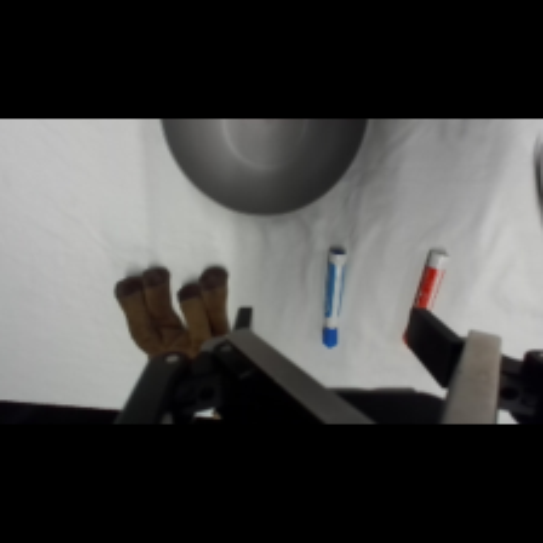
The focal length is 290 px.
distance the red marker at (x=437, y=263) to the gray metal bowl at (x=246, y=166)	0.237 m
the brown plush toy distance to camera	0.347 m
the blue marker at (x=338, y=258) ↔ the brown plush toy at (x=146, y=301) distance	0.229 m
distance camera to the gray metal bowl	0.306 m
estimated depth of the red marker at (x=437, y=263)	0.330 m
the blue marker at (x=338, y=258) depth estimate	0.331 m
